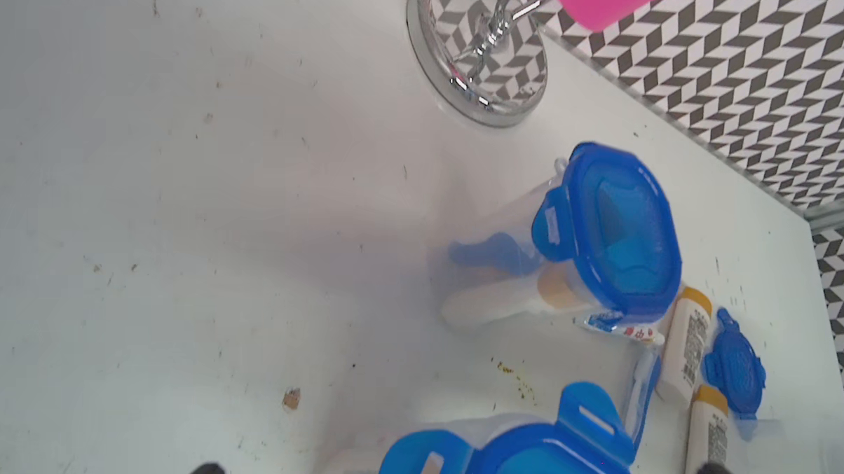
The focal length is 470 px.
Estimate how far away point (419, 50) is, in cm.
39.2
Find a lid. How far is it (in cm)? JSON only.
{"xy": [605, 219], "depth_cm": 23.8}
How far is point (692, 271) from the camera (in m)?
0.54
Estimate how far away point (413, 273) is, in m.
0.34
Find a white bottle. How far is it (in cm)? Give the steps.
Pixel: (689, 332)
Edge pixels: (673, 401), (699, 292)
Size in pixels = sqrt((699 - 673)**2 + (401 - 292)**2) = 112 px
Real size ~ 11.3 cm
Distance from the camera = focal length * real size / size in pixels = 470 * 11.3 / 112 = 47.4 cm
